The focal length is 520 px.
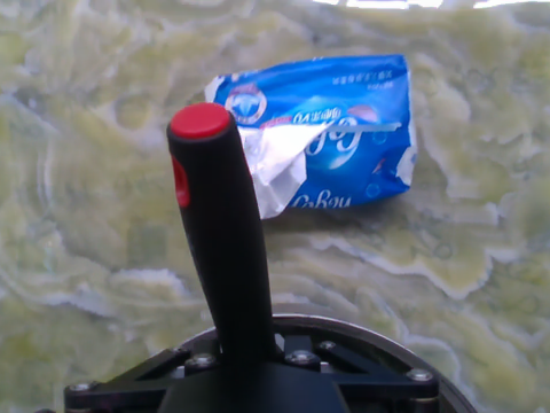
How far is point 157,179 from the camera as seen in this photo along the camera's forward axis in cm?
40.9

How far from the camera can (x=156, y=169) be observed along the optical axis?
0.409m

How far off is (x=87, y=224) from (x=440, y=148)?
0.284 metres

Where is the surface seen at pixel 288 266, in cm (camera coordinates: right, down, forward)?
(1.0, 4.7, 40.9)

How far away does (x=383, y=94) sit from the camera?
14.41 inches

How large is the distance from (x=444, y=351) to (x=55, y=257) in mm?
313

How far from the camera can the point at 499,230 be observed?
1.329 feet

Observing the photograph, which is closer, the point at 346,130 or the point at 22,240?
the point at 346,130

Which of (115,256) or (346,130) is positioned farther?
(115,256)

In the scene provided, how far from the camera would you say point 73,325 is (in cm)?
41.0

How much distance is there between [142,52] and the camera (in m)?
0.408

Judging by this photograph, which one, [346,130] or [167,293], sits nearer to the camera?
[346,130]

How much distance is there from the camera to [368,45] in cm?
40.6

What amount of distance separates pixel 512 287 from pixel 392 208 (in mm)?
109

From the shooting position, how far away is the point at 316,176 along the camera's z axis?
0.369 meters

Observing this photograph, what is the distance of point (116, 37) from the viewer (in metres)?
0.409

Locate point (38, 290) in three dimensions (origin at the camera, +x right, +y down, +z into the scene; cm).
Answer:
(-18.8, 6.7, 41.0)

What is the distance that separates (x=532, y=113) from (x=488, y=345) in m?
0.182

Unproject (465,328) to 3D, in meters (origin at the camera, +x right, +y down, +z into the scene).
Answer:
(0.147, 0.094, 0.406)

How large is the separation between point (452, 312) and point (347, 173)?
14.1 cm

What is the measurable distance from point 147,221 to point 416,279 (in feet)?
0.709
